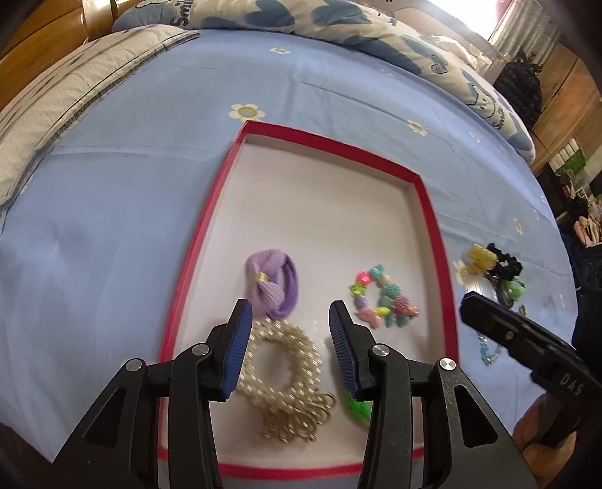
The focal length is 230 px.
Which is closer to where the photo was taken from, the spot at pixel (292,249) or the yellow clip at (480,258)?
It looks like the spot at pixel (292,249) is nearer.
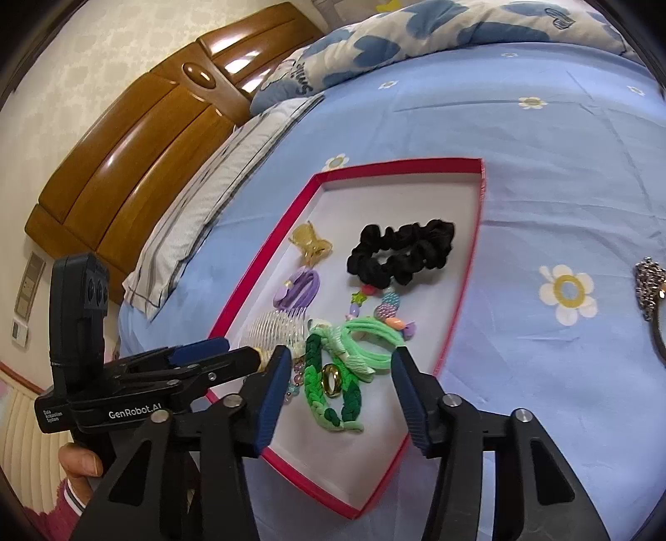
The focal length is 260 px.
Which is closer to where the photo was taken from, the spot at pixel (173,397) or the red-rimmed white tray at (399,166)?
It looks like the spot at pixel (173,397) is nearer.
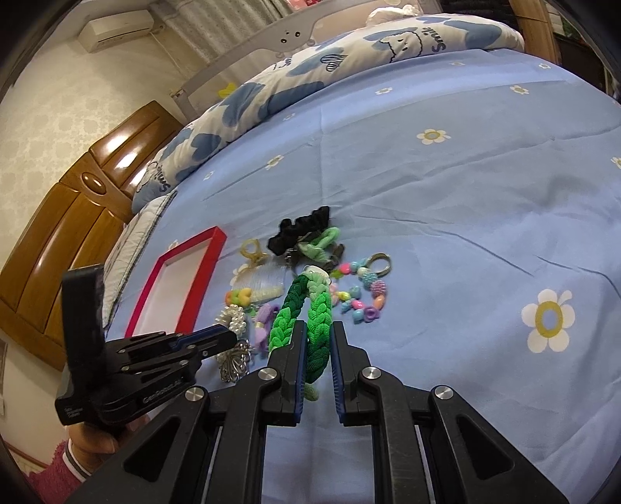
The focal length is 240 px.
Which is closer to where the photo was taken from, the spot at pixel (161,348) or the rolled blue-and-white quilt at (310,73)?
It looks like the spot at pixel (161,348) is nearer.
